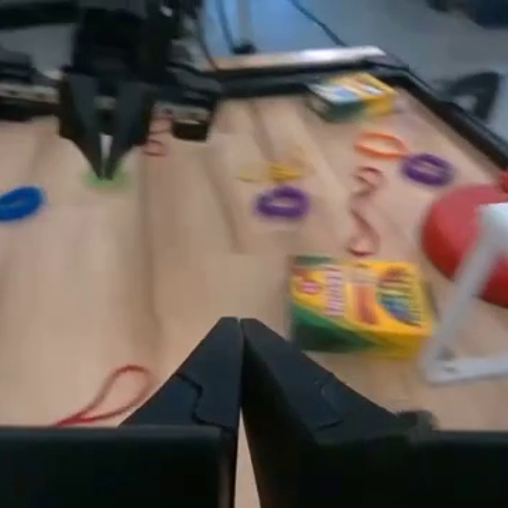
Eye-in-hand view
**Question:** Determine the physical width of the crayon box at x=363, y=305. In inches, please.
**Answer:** 3.8

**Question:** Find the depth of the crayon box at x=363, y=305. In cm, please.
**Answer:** 32.1

